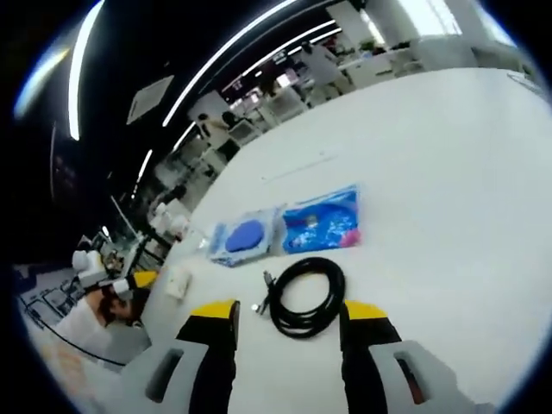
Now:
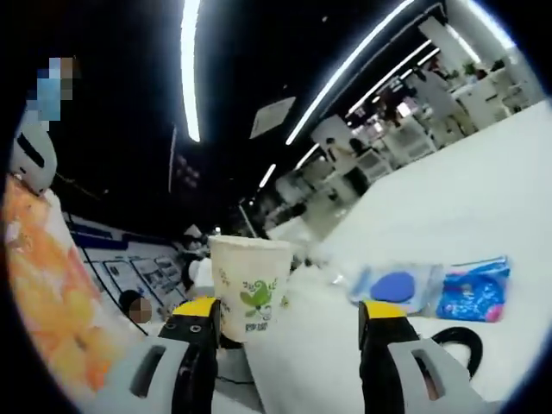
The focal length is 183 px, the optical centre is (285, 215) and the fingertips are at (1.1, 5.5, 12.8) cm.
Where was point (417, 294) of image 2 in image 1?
[265, 237]
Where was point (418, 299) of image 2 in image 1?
[266, 241]
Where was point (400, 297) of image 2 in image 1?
[251, 244]
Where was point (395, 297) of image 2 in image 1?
[247, 244]
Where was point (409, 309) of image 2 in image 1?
[259, 251]
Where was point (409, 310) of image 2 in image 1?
[259, 252]
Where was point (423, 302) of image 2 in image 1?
[268, 242]
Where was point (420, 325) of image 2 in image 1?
[272, 265]
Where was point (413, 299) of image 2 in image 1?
[262, 243]
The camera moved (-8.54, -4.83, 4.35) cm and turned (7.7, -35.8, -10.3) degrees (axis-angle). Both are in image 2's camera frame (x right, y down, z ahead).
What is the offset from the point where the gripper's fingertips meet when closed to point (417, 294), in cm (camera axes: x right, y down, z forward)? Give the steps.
In image 1: (265, 237)
Lens distortion: too large to triangulate
Estimated depth ≈ 23.1 cm
Right of the camera ≈ 22.8 cm
Down from the camera ≈ 13.6 cm
Offset = (right, down, depth) - fingertips = (22.8, 13.6, 23.1) - (1.1, 5.5, 12.8) = (21.7, 8.1, 10.3) cm
Would closing now pinch that exact spot? no
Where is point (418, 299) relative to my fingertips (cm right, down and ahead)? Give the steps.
In image 1: (266, 241)
Lens distortion: too large to triangulate
Estimated depth ≈ 22.7 cm
Right of the camera ≈ 23.0 cm
Down from the camera ≈ 14.5 cm
Offset = (right, down, depth) - fingertips = (23.0, 14.5, 22.7) - (1.1, 5.5, 12.8) = (21.9, 9.0, 9.9) cm
Would closing now pinch that exact spot? no
